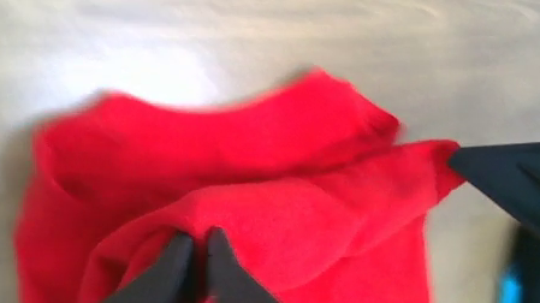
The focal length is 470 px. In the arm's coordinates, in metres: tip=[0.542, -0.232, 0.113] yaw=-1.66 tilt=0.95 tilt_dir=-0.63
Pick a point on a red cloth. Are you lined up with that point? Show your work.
Red cloth: pixel (128, 158)
Going straight down, the gripper lands at: (117, 208)
Error right in the picture: about 0.007 m
Error up in the picture: about 0.022 m
Picture right, in the arm's axes = (cos(yaw), sin(yaw)) = (cos(-1.66), sin(-1.66)) = (-0.089, -0.996)
Picture up, in the arm's axes = (-sin(yaw), cos(yaw)) = (0.996, -0.089)
Move = error right * picture right + error up * picture up = 0.007 * (-0.089, -0.996) + 0.022 * (0.996, -0.089) = (0.021, -0.009) m
New position = tip + move = (0.542, -0.232) + (0.021, -0.009) = (0.563, -0.241) m
Length of the move = sqrt(0.021^2 + (-0.009)^2) = 0.023 m
Lined up (within 0.02 m)? 0.023 >= 0.02, so no
